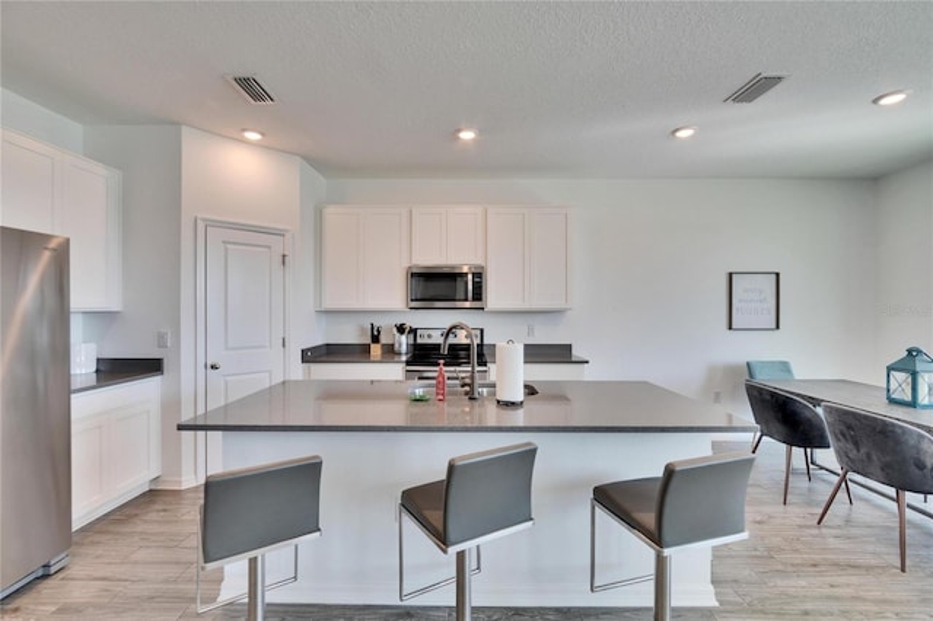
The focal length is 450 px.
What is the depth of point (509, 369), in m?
2.018
